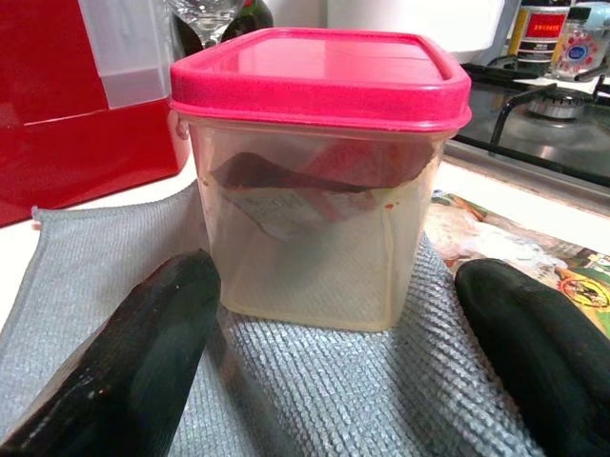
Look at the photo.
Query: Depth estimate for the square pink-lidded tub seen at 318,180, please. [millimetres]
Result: 79 millimetres
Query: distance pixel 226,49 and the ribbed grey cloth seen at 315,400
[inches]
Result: 3.2 inches
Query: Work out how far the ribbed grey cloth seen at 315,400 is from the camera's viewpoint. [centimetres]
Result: 8.1 centimetres
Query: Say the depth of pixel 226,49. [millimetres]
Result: 92 millimetres
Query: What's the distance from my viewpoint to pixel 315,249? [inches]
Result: 3.5 inches
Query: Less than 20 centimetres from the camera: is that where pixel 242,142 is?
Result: yes
